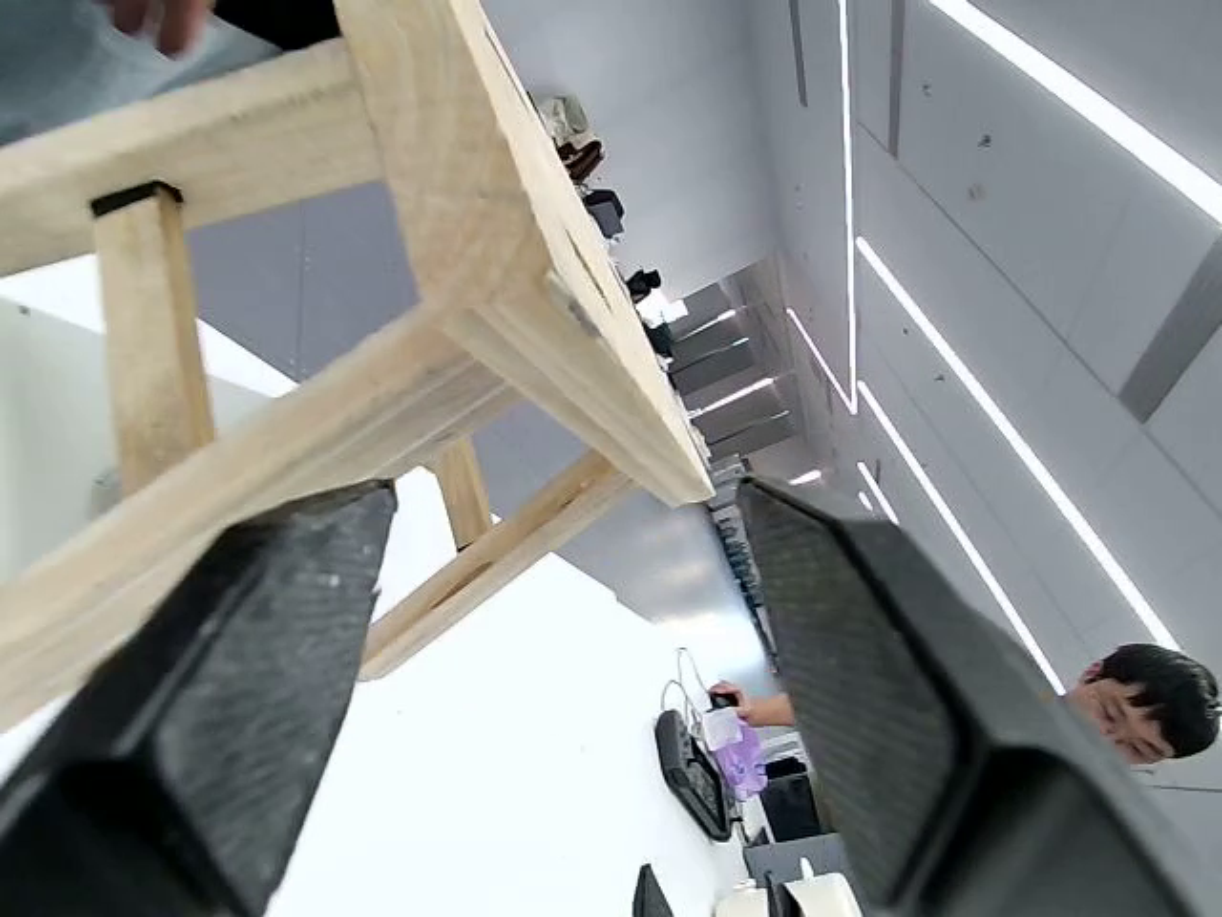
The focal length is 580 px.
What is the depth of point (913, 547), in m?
0.065
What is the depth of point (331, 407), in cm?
10.2
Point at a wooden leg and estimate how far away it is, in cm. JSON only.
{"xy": [587, 488], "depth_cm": 20.2}
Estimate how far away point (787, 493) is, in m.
0.082
